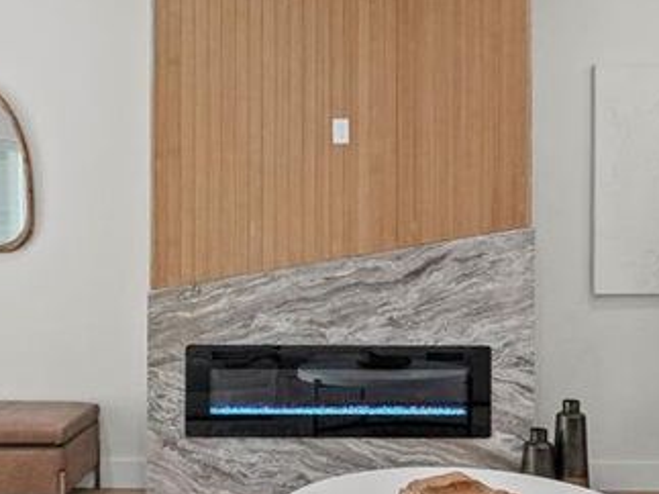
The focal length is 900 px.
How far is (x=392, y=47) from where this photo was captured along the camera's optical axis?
4161 mm

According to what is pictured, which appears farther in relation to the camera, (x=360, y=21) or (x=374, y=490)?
(x=360, y=21)

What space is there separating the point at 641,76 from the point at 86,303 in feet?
9.50

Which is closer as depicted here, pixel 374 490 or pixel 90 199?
pixel 374 490

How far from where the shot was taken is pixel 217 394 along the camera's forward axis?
419 centimetres

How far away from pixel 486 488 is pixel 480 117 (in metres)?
2.12

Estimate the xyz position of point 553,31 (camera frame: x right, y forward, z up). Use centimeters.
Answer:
(109, 438, 105)

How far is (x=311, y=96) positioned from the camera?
416 centimetres

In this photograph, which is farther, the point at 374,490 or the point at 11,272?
the point at 11,272

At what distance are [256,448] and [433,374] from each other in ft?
2.90

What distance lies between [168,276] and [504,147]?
5.47 ft

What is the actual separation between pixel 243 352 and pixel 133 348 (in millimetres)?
593

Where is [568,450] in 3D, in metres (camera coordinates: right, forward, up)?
(1.07, 4.02, -0.91)

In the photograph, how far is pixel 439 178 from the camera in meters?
4.16

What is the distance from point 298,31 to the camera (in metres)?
4.16

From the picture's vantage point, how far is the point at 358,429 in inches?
164

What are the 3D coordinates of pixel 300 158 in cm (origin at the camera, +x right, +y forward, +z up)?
(-13, 416, 41)

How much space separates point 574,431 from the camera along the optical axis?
13.2 ft

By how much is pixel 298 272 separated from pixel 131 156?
1026 millimetres

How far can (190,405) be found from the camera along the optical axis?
4.17 meters

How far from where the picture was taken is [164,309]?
13.7ft
